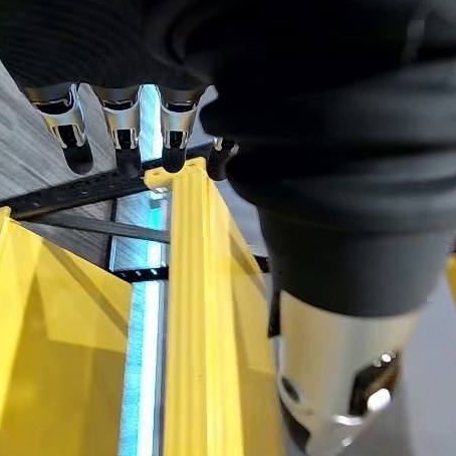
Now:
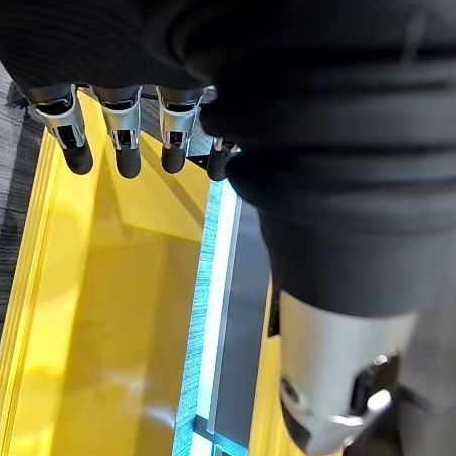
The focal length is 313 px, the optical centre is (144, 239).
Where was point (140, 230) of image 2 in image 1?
[66, 345]
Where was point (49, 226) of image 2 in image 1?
out of view
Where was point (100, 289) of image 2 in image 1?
[23, 413]
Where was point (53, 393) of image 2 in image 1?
out of view
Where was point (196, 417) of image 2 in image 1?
out of view
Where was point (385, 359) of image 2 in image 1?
on the gripper
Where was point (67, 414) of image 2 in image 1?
out of view
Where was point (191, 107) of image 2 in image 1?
on the gripper
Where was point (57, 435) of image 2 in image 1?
out of view
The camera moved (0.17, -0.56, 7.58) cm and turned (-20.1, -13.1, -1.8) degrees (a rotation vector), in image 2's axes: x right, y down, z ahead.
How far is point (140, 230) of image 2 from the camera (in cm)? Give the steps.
Match in image 1: (66, 345)
Lens distortion: small
Corrected for the turn = (66, 345) rotated by (20.1, 13.1, 1.8) degrees = (140, 228)
Disparity in y = 228 - 230 = -2 px, too small to triangulate
Estimated depth ≈ 56.4 cm
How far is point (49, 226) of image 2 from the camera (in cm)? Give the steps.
Match in image 1: out of view, so can't triangulate
Estimated depth ≈ 42.8 cm
